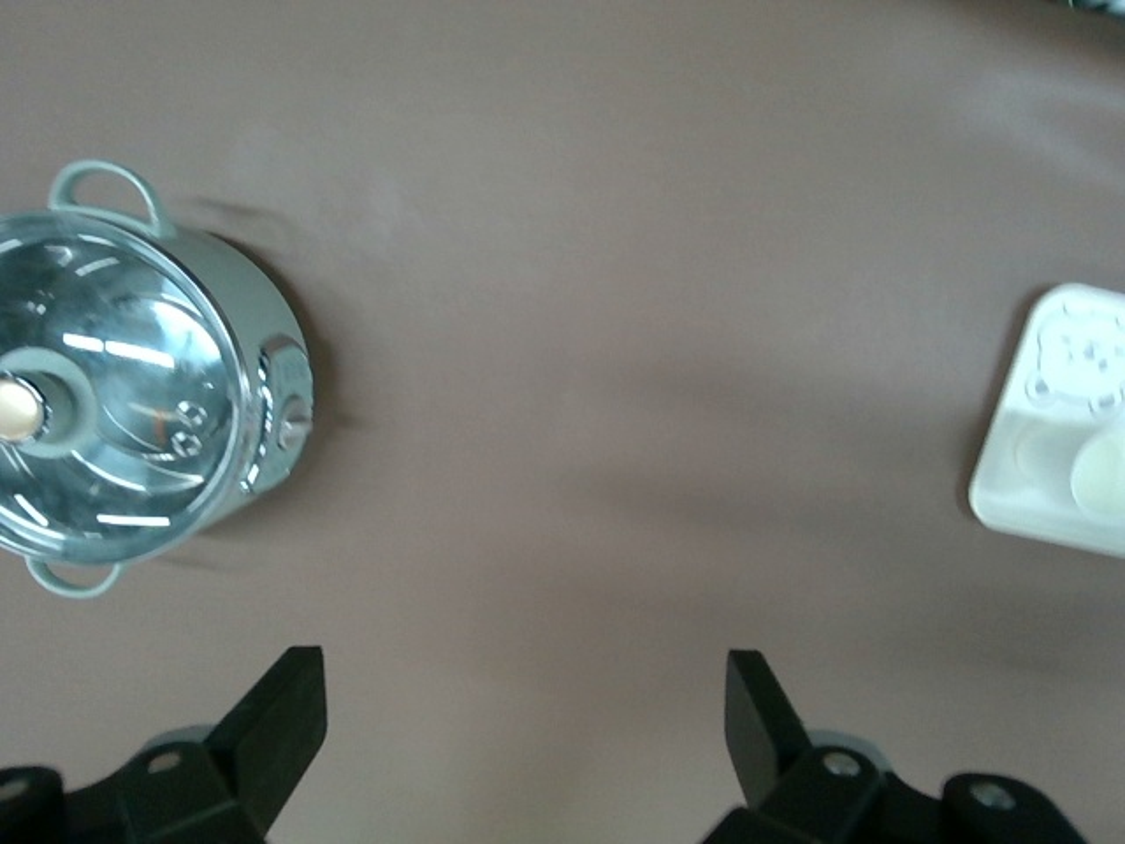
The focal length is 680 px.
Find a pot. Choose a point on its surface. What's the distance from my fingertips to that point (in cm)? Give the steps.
Where the fingertips would meet: pixel (525, 687), depth ≈ 16.4 cm
Pot: pixel (159, 377), depth ≈ 53.9 cm
Ahead = object depth - fingertip depth = 53.9 - 16.4 = 37.5 cm
Right of the fingertips ≈ -31.6 cm
Down from the fingertips ≈ -10.4 cm
Total distance = sqrt(ahead^2 + right^2 + down^2) = sqrt(37.5^2 + (-31.6)^2 + (-10.4)^2) = 50.1 cm
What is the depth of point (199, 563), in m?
0.626
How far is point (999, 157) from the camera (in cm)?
56.9
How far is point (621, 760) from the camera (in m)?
0.670
